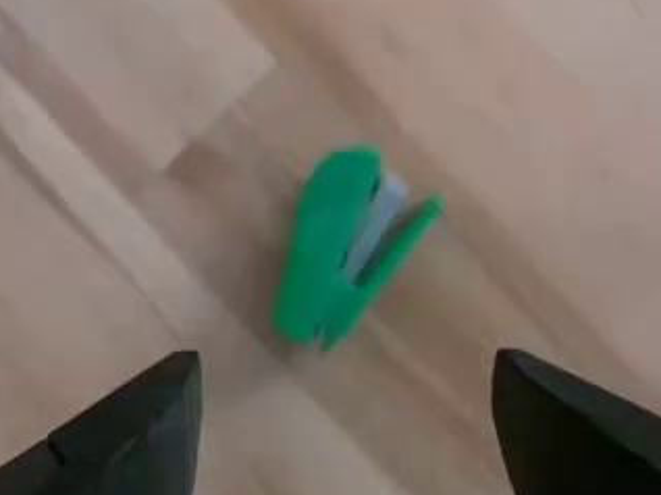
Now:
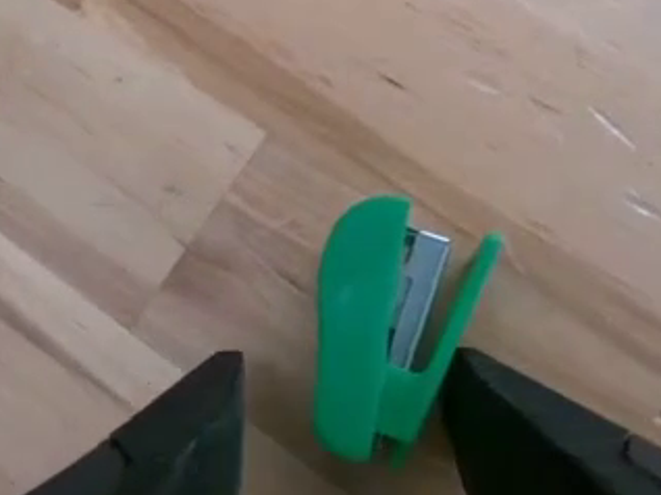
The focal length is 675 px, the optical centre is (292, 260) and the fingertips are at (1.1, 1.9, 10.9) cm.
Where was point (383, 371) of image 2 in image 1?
[333, 283]
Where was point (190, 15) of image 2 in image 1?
out of view
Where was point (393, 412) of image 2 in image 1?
[334, 313]
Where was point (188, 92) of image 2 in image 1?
[215, 5]
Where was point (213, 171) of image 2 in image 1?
[224, 83]
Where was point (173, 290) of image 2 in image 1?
[172, 177]
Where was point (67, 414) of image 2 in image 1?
[68, 265]
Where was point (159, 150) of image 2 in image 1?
[180, 53]
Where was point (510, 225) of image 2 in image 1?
[456, 189]
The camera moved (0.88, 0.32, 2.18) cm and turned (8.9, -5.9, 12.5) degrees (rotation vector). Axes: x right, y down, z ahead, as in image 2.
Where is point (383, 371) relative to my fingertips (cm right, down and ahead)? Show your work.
Match in image 1: (333, 283)
Lens distortion: small
With the camera's turn undone = (333, 283) rotated by (-8.9, 5.9, -12.5) degrees = (420, 372)
Parallax in x = 420 - 383 = 37 px
Pixels from centre = 420 - 292 = 128 px
Depth = (focal length * move right - pixels from centre * move ahead) / parallax = (675 * 0.88 - 128 * 2.18) / 37 = (594 - 279.04) / 37 = 314.96 / 37 = 8.5 cm
Right of the camera = (x - centre x) * depth / focal length = (383 - 292) * 8.5 / 675 = 1.1 cm
Down from the camera = (y - centre y) * depth / focal length = (371 - 260) * 8.5 / 675 = 1.4 cm
Offset = (right, down, depth) - fingertips = (1.1, 1.4, 8.5) - (1.1, 1.9, 10.9) = (0.0, -0.5, -2.4) cm
Between the fingers? maybe
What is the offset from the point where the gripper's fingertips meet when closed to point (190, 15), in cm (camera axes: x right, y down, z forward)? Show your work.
Match in image 1: out of view, so can't triangulate
Estimated depth ≈ 11.6 cm
Right of the camera = (x - centre x) * depth / focal length = (190 - 292) * 11.6 / 675 = -1.8 cm
Down from the camera = (y - centre y) * depth / focal length = (15 - 260) * 11.6 / 675 = -4.2 cm
Offset = (right, down, depth) - fingertips = (-1.8, -4.2, 11.6) - (1.1, 1.9, 10.9) = (-2.9, -6.1, 0.7) cm
Between the fingers? no
